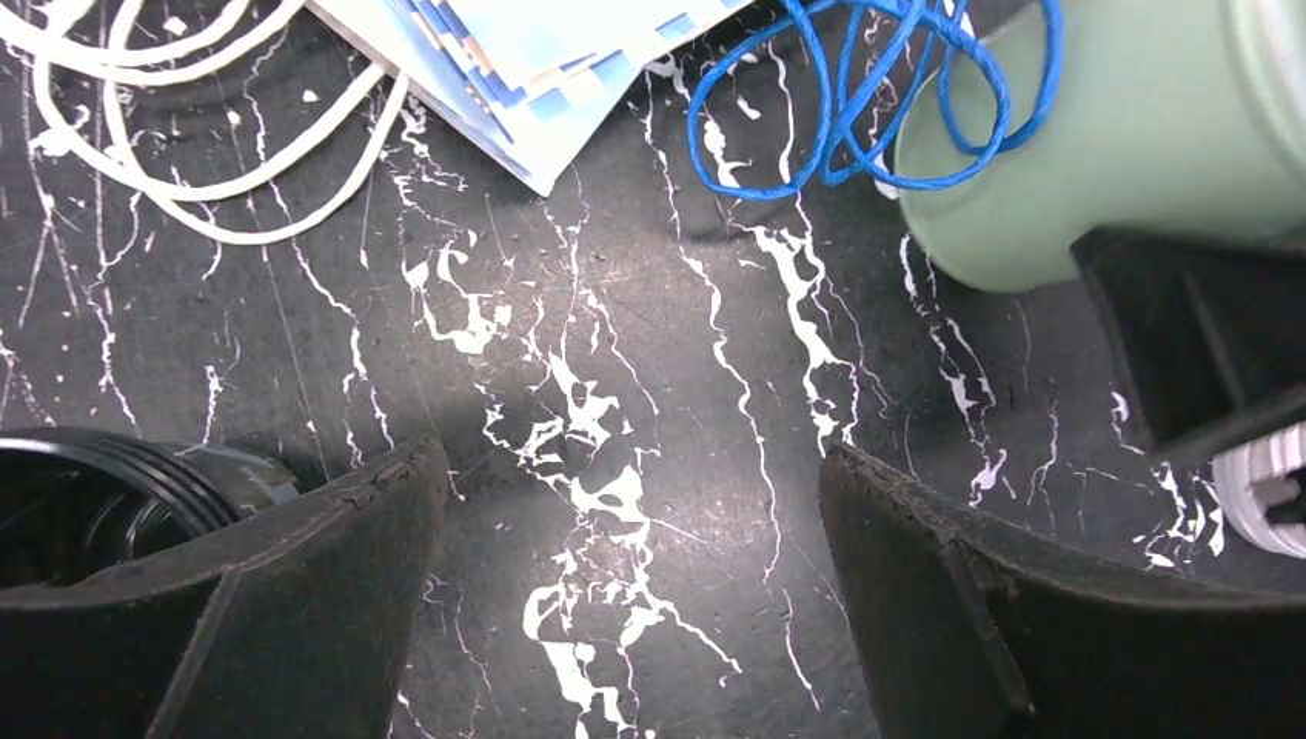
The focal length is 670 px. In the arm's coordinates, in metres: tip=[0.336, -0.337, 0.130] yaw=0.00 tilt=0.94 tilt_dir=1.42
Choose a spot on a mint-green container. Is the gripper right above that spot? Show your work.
Mint-green container: at (1168, 147)
Where the gripper would land: (574, 433)
Error right in the picture ≈ 0.137 m
Error up in the picture ≈ 0.078 m
Picture right, in the arm's axes = (cos(yaw), sin(yaw)) = (cos(0.00), sin(0.00)) = (1.000, 0.000)
Picture up, in the arm's axes = (-sin(yaw), cos(yaw)) = (0.000, 1.000)
Move = error right · picture right + error up · picture up = 0.137 · (1.000, 0.000) + 0.078 · (0.000, 1.000) = (0.137, 0.078) m
New position = tip + move = (0.336, -0.337) + (0.137, 0.078) = (0.473, -0.259) m
Length of the move = √(0.137² + 0.078²) = 0.158 m
Lined up (within 0.02 m)? 0.158 ≥ 0.02, so no
